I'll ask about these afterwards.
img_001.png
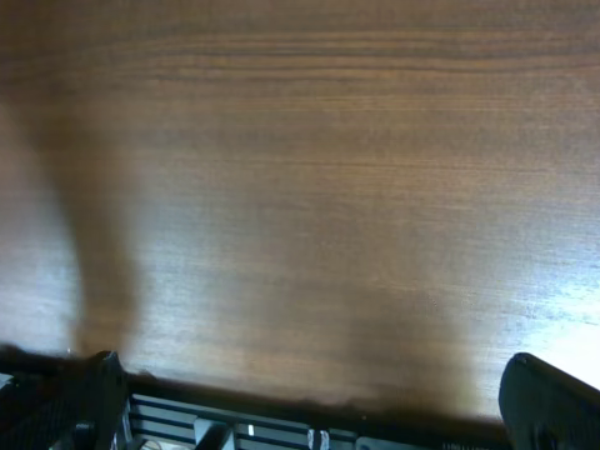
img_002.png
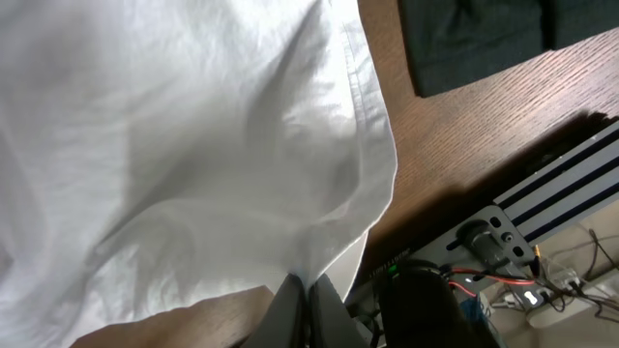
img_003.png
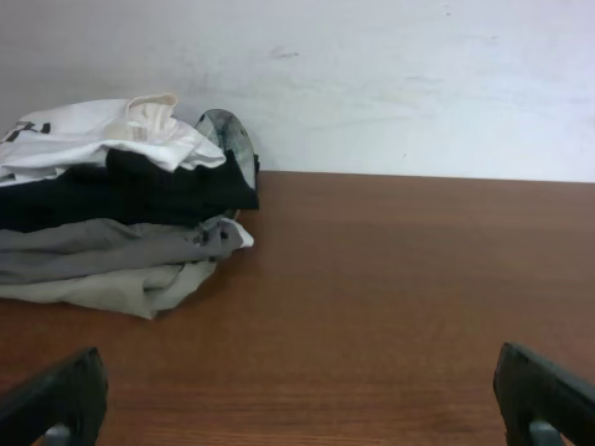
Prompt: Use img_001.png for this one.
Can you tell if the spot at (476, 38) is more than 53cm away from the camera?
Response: no

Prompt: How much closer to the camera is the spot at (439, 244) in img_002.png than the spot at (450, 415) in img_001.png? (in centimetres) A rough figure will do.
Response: 12cm

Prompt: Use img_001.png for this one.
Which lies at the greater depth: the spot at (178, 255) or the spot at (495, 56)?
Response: the spot at (178, 255)

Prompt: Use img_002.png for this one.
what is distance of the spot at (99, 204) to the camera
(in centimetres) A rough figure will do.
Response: 31cm

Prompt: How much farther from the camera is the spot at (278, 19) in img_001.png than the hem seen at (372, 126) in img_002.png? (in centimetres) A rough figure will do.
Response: 7cm

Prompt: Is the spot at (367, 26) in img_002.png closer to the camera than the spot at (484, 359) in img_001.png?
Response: yes

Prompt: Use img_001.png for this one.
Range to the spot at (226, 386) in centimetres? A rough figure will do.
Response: 44cm

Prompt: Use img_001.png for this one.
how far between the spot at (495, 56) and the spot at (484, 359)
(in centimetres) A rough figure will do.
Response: 25cm

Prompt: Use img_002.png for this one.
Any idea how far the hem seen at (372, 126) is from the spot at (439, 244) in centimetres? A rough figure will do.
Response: 11cm

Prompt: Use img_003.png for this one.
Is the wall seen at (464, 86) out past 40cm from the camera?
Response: yes

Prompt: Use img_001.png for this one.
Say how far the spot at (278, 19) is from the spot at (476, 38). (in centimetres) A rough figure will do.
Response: 16cm

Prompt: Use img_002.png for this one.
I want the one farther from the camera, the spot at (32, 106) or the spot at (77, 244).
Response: the spot at (77, 244)

